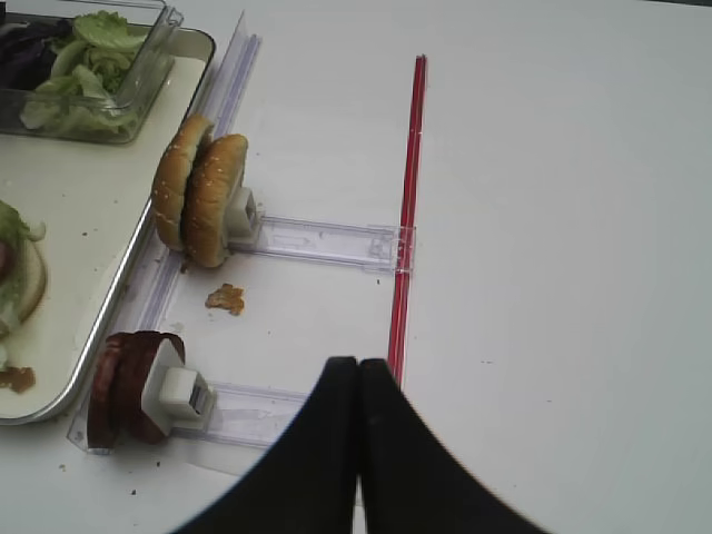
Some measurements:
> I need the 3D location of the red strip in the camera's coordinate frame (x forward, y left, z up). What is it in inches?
13.4, -1.2, 0.9
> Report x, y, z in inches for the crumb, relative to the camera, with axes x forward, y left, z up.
11.8, 2.9, -1.1
